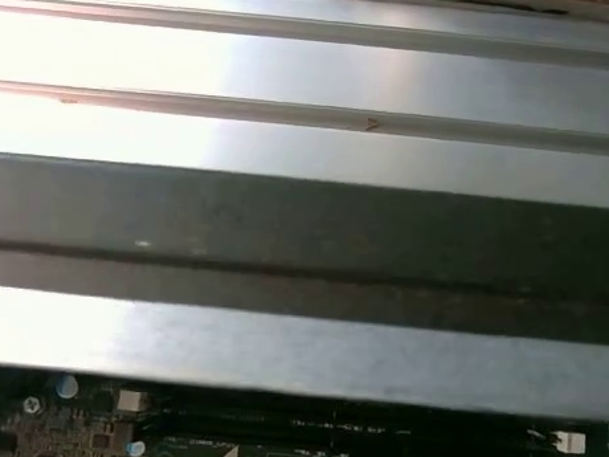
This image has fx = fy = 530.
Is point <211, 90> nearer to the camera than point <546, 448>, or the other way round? point <546, 448>
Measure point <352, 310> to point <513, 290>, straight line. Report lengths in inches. 0.5
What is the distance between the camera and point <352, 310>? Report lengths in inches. 1.8
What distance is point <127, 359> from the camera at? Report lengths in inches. 1.8
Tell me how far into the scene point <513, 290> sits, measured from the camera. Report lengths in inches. 1.7
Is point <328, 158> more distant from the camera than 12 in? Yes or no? no
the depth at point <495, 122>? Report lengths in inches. 8.9
